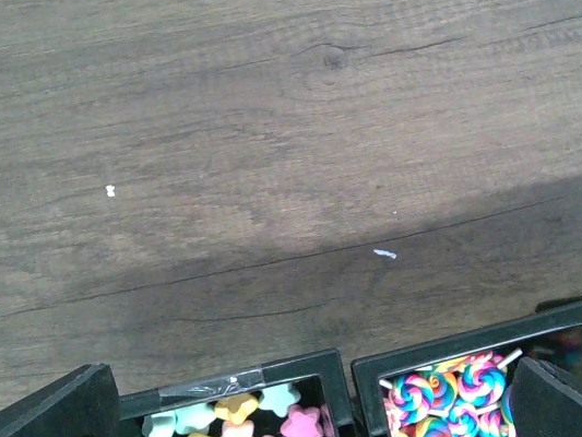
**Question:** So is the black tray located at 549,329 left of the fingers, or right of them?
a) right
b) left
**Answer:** a

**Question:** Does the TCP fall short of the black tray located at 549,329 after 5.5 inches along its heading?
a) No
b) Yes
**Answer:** a

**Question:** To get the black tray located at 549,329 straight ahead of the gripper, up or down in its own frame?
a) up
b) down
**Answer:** b

